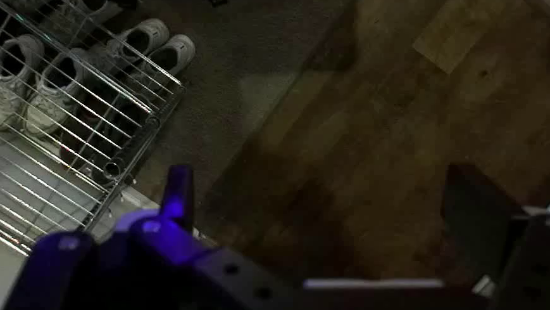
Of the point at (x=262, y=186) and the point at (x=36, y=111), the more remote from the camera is the point at (x=262, y=186).
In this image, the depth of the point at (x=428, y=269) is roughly 5.3ft.
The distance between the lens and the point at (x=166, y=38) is 4.3ft.
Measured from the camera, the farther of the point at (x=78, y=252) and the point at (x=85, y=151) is the point at (x=85, y=151).
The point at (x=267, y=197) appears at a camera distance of 5.0ft.
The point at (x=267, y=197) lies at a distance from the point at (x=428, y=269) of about 2.0ft.
